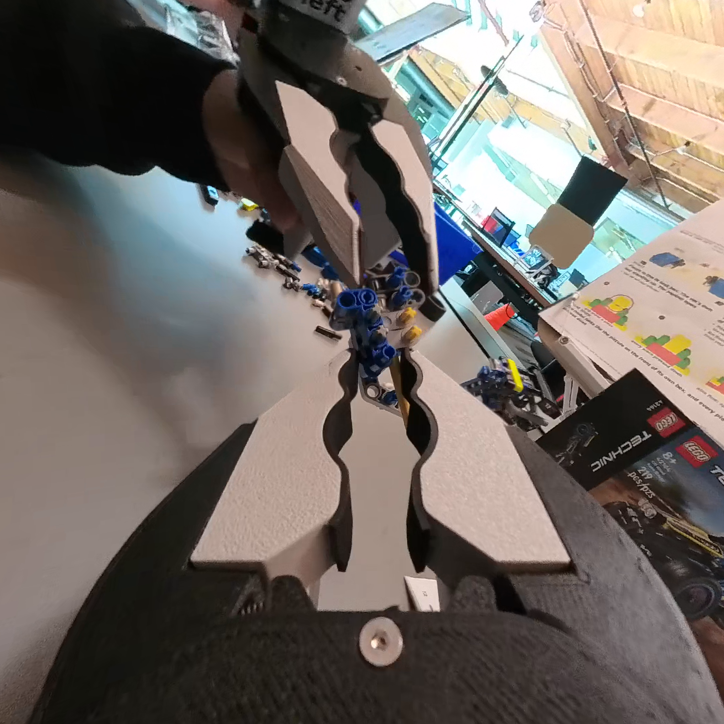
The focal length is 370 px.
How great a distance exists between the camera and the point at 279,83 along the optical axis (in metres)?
0.175

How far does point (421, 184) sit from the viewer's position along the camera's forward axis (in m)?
0.189

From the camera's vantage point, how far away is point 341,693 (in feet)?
0.139

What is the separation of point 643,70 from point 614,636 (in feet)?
22.489

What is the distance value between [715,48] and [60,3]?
6.065 meters

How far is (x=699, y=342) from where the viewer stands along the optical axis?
41.2cm

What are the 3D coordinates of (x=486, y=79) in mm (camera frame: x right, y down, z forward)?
(1248, -2726, 3707)

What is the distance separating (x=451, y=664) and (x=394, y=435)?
232mm

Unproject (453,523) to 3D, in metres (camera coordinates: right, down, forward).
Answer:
(0.018, 0.031, 0.067)

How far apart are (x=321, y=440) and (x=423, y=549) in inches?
1.32

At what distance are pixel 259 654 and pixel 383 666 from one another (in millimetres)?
16

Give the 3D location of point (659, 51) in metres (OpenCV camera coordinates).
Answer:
(3.373, -3.455, 4.179)

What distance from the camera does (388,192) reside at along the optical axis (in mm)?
191

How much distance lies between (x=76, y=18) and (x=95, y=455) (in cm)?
22.9

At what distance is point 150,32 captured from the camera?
0.224 metres

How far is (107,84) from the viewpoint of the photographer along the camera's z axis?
0.222 meters

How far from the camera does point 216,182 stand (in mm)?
259

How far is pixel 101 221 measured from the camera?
24.8cm
